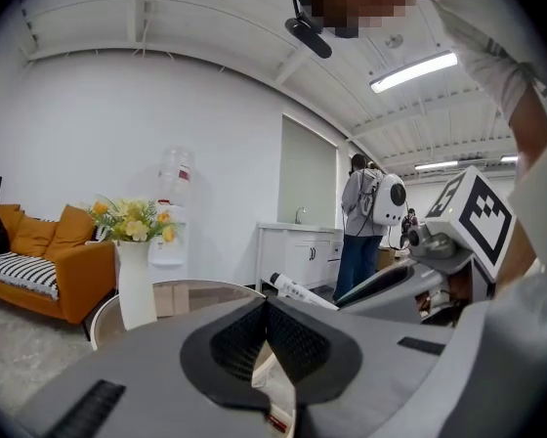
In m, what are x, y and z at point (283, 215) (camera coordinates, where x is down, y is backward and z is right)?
(-0.046, -1.951, 0.137)

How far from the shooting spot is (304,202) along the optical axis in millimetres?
2177

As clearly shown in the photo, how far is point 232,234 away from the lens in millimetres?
1492

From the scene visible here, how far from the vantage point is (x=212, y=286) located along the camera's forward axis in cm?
65.3

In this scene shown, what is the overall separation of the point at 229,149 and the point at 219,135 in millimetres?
189

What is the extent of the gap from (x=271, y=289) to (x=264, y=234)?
701 millimetres

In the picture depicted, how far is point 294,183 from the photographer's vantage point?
2081 mm

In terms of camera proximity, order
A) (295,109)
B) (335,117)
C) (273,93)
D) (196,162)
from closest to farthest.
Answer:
(196,162)
(273,93)
(295,109)
(335,117)

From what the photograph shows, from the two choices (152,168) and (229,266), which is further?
(229,266)

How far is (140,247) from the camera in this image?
261 mm

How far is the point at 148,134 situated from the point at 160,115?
24.3 centimetres

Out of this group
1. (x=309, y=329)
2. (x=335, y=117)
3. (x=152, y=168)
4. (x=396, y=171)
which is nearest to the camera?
(x=309, y=329)

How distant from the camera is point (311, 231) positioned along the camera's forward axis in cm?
140.0

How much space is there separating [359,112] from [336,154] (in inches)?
36.50

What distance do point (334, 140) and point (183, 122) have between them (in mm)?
2628

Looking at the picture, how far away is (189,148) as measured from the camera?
125.2 centimetres

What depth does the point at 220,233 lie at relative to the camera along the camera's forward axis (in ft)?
4.657

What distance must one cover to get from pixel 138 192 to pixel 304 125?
2.527 m

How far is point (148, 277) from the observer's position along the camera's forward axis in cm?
28.5

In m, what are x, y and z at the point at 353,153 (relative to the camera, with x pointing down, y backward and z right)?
(-1.505, -3.018, 1.825)

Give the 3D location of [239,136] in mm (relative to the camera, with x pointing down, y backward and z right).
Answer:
(-961, -1555, -381)

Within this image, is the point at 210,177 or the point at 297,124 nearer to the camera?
the point at 210,177
